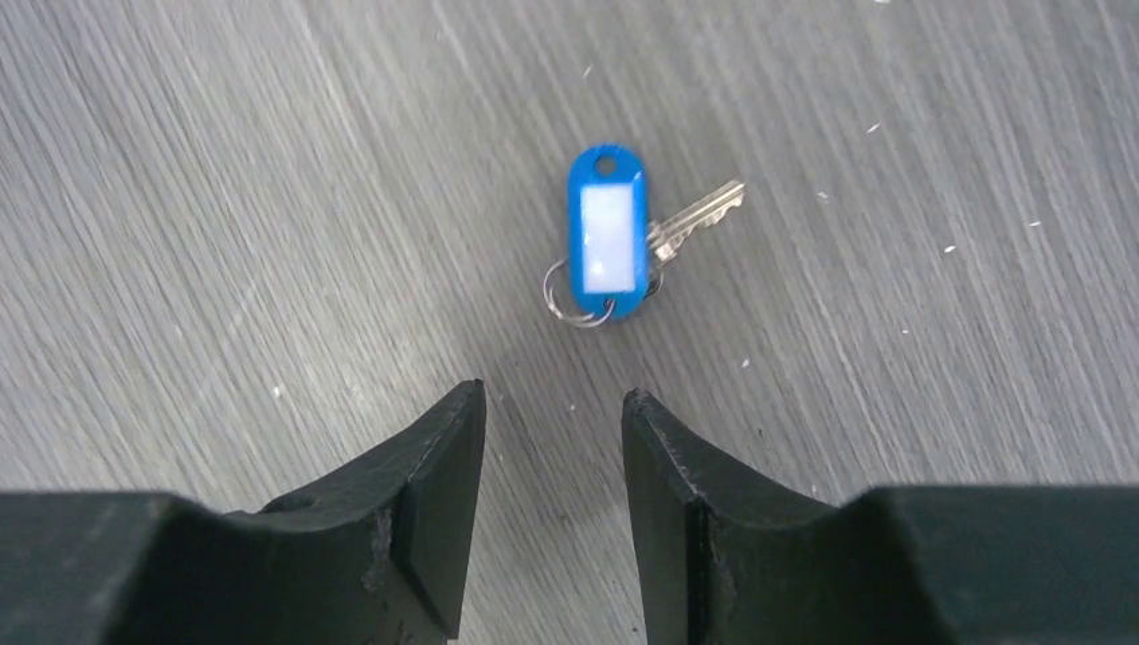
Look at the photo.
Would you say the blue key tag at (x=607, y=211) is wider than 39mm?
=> no
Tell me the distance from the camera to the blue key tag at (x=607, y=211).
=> 157mm
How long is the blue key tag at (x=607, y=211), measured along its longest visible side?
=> 48mm
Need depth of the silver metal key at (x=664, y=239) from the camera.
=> 168mm
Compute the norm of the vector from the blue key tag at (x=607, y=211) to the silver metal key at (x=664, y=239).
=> 21mm
